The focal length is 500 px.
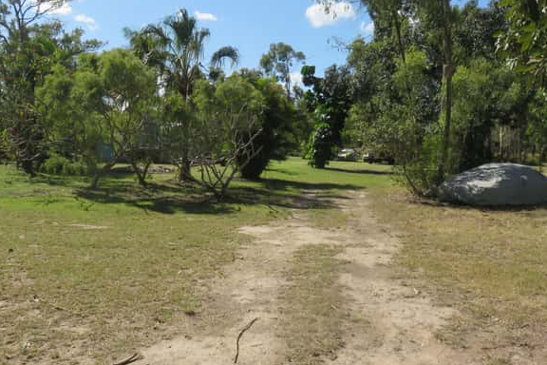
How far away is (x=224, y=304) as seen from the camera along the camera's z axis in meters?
5.53

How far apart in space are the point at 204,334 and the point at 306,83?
116ft

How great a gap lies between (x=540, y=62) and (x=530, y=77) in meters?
0.29

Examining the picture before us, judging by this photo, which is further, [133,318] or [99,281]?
[99,281]

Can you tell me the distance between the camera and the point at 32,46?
21.2 meters

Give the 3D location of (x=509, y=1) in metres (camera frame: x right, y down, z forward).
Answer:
(1.37, -1.05, 2.89)

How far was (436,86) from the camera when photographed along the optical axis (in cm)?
2269

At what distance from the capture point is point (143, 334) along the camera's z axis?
4.58 meters

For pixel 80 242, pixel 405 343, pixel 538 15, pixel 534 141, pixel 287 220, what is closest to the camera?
pixel 538 15

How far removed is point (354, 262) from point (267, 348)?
11.6ft

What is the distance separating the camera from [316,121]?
111 ft

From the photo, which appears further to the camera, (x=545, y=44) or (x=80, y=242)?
(x=80, y=242)

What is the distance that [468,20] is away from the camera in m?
25.2

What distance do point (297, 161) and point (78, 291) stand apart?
4204 centimetres

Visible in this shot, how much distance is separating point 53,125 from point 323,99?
22.6 meters

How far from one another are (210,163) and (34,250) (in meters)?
7.80

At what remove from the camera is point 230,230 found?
33.7 feet

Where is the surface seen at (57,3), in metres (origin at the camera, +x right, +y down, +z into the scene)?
(-13.49, -11.18, 31.17)

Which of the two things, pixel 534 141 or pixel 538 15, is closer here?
pixel 538 15

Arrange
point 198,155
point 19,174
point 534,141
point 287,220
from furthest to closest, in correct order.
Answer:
point 19,174
point 534,141
point 198,155
point 287,220

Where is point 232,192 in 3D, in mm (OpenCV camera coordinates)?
(-1470, 356, 17743)

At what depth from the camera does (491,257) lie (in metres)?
8.07

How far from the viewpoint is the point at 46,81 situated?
15.1 m
